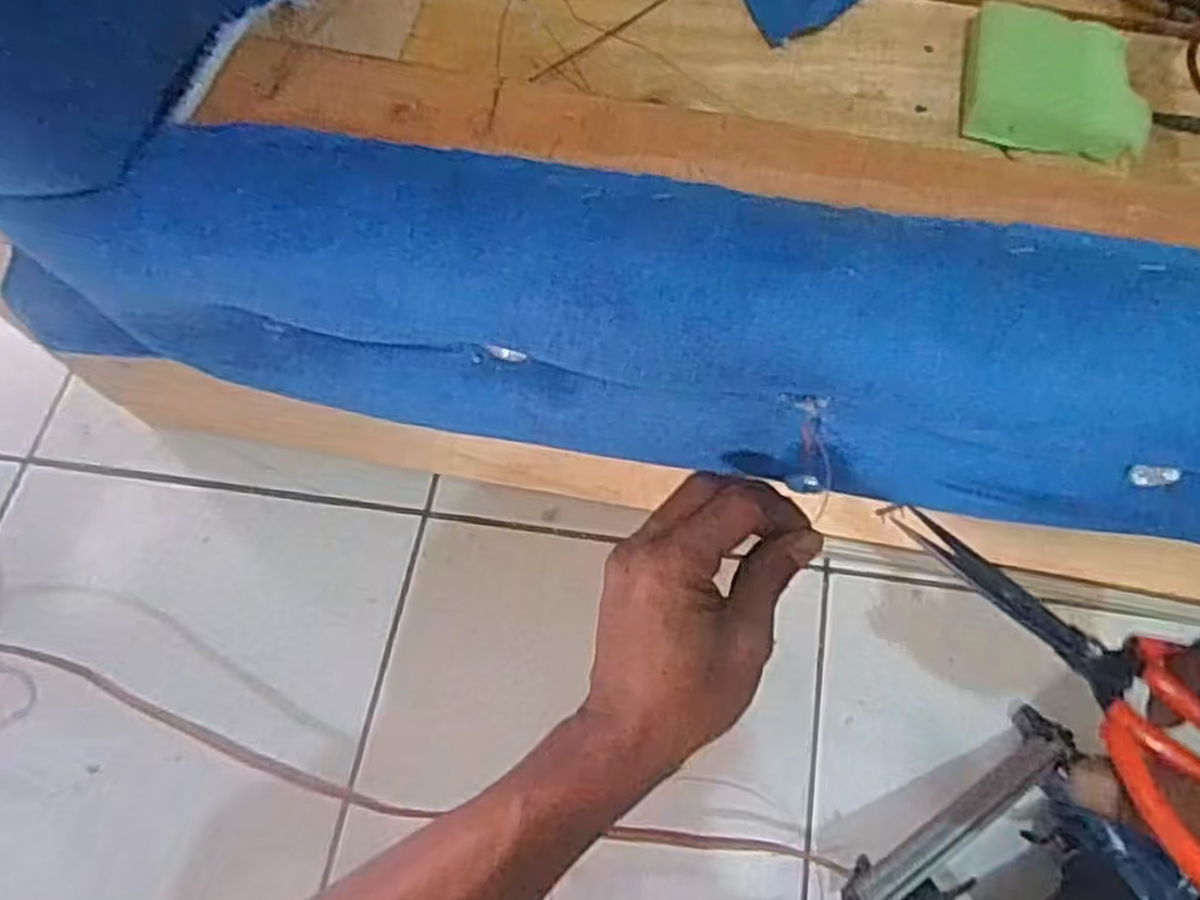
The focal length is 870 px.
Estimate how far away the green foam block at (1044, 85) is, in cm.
55.0
